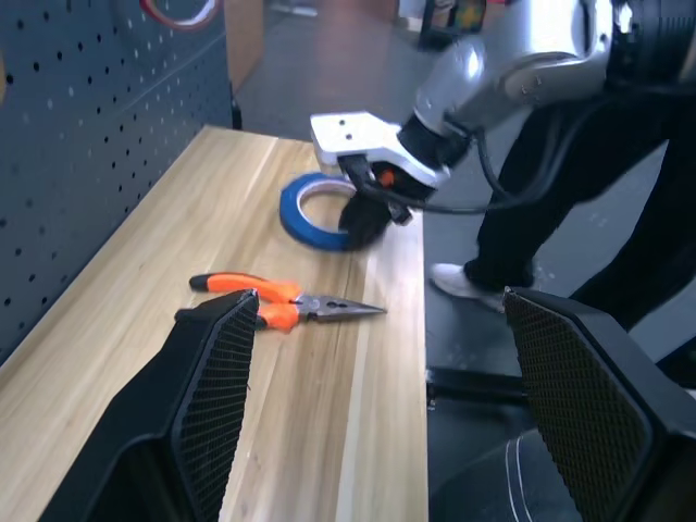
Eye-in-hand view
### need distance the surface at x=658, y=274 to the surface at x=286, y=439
~92.3 cm

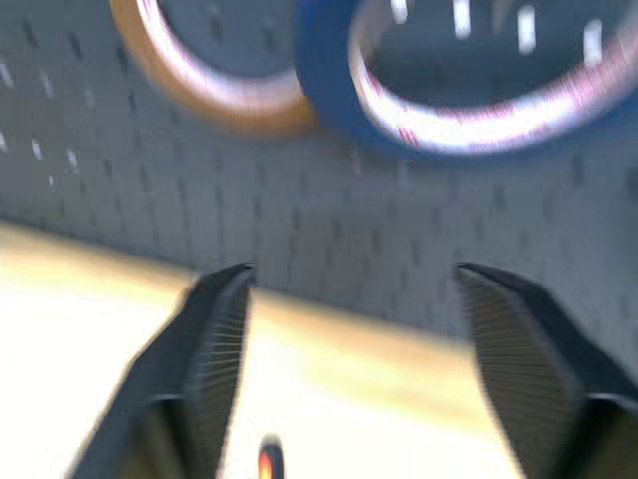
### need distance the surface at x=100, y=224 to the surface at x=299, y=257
~14.2 cm

